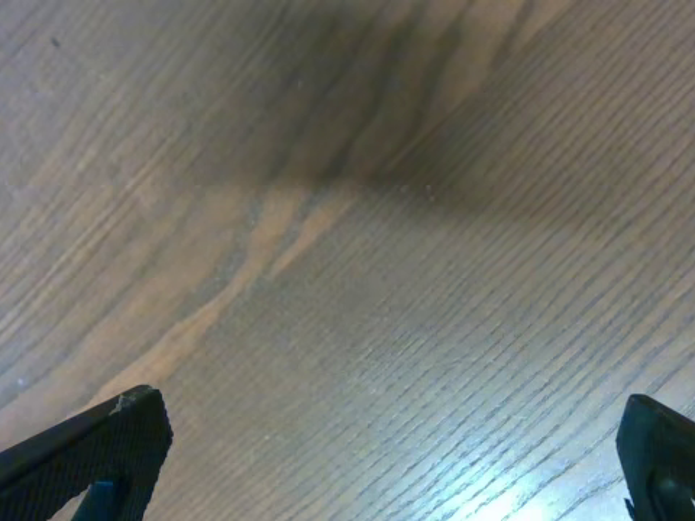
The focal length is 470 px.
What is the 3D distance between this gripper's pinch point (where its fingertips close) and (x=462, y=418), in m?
0.12

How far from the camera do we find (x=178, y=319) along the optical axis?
0.24 meters

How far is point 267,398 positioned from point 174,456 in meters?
0.06

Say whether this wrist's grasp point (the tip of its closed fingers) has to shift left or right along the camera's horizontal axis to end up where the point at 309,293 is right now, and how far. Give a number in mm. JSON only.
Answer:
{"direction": "left", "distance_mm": 26}

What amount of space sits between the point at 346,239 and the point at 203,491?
0.14 metres

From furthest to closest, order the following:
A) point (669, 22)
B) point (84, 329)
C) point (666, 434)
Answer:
point (84, 329) → point (669, 22) → point (666, 434)

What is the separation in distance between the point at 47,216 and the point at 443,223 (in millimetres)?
213

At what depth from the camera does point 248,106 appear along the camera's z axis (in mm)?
234

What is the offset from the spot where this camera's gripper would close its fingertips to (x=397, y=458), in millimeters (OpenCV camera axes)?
(15, 56, 119)

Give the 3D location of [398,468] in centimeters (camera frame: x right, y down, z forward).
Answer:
(2.4, 9.5, 21.4)

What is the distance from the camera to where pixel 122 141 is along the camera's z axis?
0.25 metres

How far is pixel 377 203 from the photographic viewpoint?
0.711ft

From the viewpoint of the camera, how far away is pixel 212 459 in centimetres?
23.9

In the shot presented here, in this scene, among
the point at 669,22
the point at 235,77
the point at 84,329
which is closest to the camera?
the point at 669,22

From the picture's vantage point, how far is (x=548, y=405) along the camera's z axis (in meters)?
0.20

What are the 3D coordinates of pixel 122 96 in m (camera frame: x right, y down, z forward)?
(-0.117, -0.086, 0.254)

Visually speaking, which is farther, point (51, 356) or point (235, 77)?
point (51, 356)

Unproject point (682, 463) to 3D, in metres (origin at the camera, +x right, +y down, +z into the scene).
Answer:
(0.053, 0.032, 0.070)

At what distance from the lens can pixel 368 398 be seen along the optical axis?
218mm

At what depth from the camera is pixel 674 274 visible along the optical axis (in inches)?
7.19

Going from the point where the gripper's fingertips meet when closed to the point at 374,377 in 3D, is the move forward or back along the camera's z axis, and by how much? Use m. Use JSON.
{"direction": "forward", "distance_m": 0.122}

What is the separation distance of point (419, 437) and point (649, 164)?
155 mm

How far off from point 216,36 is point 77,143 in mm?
95

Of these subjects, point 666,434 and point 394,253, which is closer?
point 666,434

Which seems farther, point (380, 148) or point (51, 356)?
point (51, 356)

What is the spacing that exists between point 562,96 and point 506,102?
0.078ft

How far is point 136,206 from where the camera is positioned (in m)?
0.25
